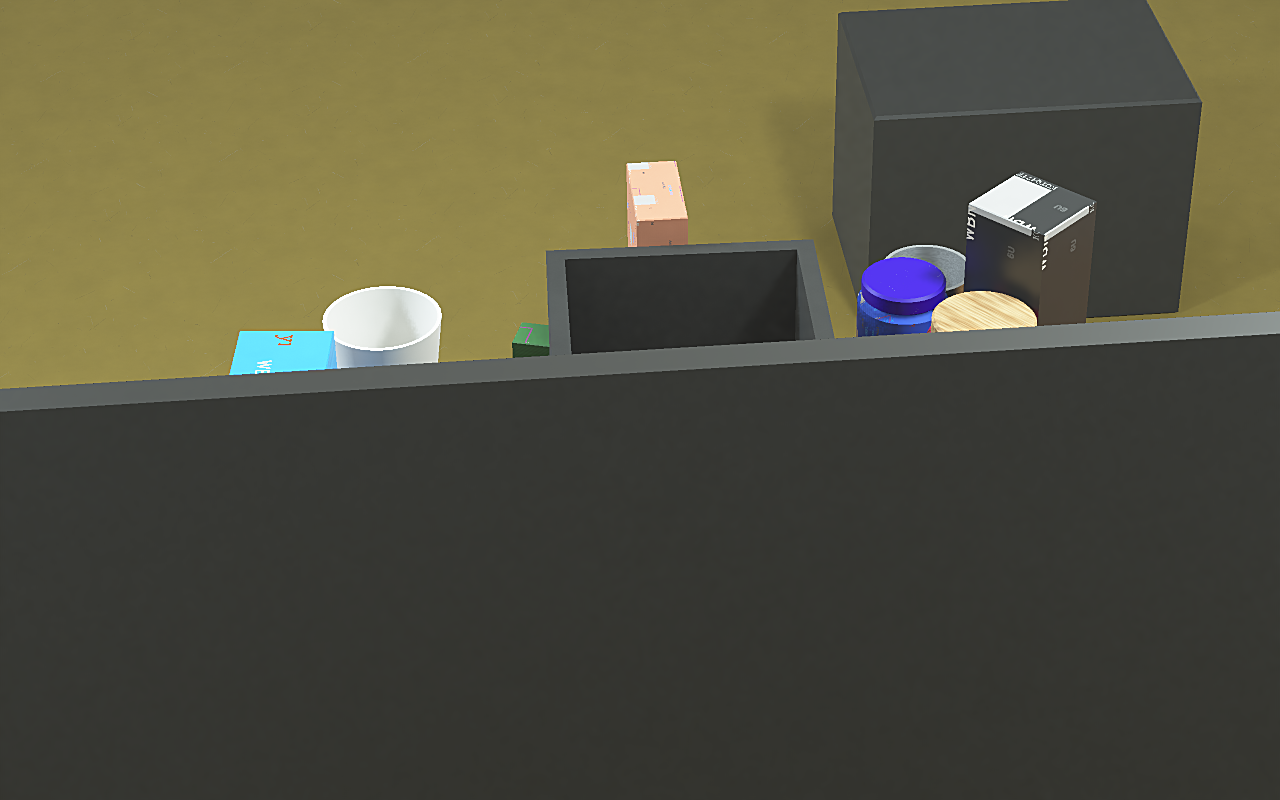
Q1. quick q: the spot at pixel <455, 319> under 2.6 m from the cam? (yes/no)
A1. No

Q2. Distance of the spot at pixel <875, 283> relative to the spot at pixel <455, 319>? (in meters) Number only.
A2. 1.71

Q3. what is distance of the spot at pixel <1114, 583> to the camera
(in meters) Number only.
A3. 1.46

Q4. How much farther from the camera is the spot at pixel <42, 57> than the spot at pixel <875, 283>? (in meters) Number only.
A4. 2.31

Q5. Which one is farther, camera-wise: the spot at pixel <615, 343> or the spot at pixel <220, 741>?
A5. spot at pixel <615, 343>

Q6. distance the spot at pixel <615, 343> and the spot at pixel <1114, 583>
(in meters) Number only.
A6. 0.70

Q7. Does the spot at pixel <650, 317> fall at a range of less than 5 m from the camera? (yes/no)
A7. Yes

